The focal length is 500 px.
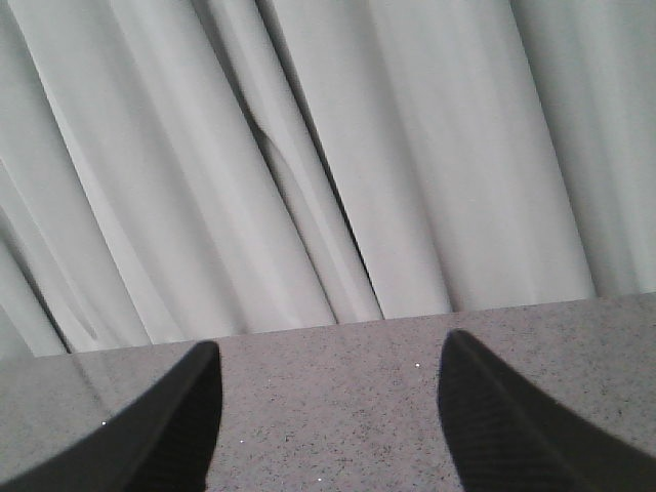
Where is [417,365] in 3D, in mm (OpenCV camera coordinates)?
(97, 147, 569)

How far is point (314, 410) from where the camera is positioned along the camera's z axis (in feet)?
1.829

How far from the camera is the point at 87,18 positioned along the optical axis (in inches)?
26.30

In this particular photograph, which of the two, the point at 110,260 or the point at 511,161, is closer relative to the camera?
the point at 511,161

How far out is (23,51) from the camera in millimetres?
723

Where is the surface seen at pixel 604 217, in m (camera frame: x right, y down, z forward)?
(0.298, -0.019, 0.553)

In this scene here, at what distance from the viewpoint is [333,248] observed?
2.210 ft

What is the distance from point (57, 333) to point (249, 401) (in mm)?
582

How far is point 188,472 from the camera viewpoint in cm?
8.9

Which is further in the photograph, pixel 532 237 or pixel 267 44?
pixel 267 44

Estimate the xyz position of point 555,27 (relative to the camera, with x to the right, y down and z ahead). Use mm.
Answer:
(223, -208, 506)

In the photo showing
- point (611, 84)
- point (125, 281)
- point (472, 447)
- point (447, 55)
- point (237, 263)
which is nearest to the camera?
point (472, 447)

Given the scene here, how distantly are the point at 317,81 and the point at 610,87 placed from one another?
30.6cm

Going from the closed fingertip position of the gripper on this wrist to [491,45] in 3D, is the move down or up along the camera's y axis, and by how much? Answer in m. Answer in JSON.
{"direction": "up", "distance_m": 0.223}

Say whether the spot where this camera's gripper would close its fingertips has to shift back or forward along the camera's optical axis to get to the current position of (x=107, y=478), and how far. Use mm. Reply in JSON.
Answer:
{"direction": "back", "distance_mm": 52}

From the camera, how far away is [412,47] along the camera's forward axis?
22.20 inches

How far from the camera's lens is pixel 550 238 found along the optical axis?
0.564m

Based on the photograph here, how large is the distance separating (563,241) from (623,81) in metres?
0.174

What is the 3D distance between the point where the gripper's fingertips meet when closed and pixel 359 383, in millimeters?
477

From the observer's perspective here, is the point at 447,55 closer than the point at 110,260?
Yes

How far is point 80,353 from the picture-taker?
977 millimetres

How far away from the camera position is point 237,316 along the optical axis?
81.2 centimetres

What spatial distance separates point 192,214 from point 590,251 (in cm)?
54.5

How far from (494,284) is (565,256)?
0.302 ft

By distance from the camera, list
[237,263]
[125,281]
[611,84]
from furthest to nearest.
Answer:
1. [125,281]
2. [237,263]
3. [611,84]

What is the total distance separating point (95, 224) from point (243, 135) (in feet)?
1.092

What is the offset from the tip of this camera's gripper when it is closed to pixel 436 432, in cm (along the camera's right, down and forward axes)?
(9.5, 14.9, 34.8)
